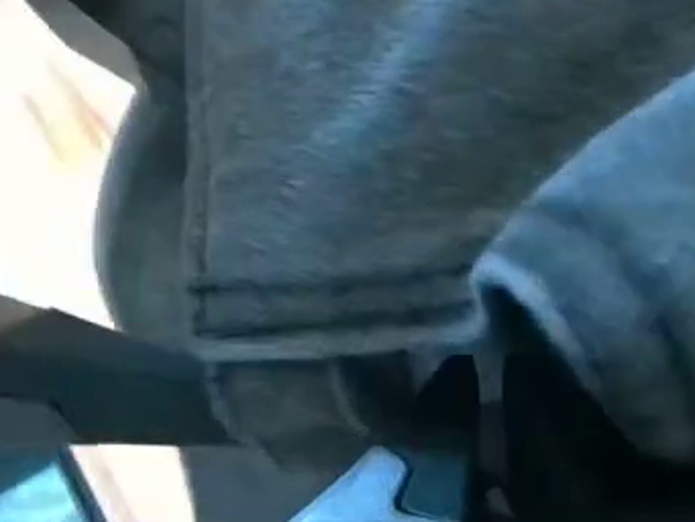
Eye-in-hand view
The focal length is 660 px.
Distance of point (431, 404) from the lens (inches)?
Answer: 3.3 in
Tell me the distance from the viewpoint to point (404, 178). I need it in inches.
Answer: 4.2 in
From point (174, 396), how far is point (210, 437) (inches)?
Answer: 0.4 in
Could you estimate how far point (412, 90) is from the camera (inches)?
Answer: 4.2 in
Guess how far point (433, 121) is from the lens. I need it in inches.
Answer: 4.2 in
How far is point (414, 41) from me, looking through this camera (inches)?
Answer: 4.2 in
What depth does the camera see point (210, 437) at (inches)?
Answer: 4.6 in
